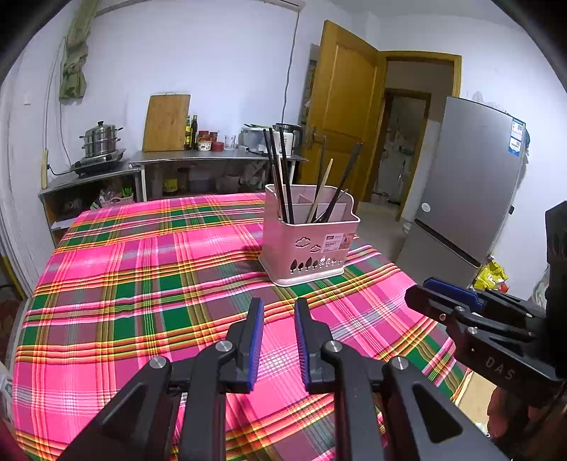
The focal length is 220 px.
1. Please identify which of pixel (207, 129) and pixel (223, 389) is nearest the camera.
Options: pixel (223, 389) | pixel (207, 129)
pixel (223, 389)
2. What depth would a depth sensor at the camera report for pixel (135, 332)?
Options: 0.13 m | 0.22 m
0.22 m
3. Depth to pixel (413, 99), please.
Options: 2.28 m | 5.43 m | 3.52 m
2.28 m
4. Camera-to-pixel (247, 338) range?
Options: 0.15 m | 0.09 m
0.09 m
